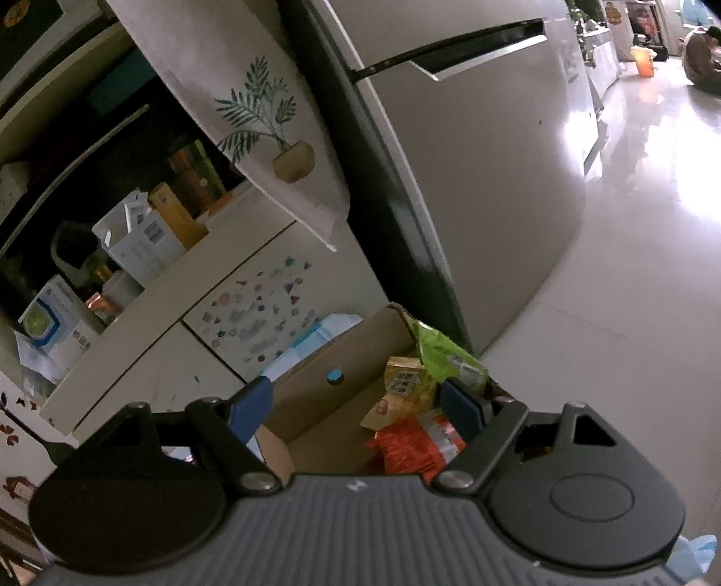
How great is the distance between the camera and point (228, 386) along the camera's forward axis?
449mm

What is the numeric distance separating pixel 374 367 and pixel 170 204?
31.3 cm

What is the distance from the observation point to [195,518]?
4.2 cm

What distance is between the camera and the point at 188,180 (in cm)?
39.9

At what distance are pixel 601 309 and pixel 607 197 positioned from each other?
1.588 ft

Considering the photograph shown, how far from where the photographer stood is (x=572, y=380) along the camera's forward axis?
1.715 ft

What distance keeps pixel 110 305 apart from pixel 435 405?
397mm

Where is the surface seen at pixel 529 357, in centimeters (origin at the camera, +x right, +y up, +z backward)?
(34.2, -10.7, -59.8)

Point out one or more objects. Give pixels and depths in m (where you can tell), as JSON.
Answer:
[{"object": "box", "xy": [325, 392], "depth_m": 0.340}, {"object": "orange-red packet", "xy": [415, 444]}, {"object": "fridge", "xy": [473, 180], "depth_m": 0.448}, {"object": "hanging plant-print cloth", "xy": [253, 113], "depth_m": 0.327}]

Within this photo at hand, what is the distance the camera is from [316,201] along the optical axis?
0.425m

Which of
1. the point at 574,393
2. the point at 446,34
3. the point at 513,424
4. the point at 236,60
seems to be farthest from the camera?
the point at 574,393

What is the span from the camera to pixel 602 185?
84.8 centimetres

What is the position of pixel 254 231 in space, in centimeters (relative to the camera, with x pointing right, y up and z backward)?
(-13.0, 9.1, -40.5)

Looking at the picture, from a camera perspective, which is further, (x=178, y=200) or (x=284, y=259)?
(x=284, y=259)

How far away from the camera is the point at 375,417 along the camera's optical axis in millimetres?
304

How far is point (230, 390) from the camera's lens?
1.483 feet

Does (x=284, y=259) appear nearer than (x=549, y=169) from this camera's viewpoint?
Yes

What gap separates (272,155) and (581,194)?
30.10 inches
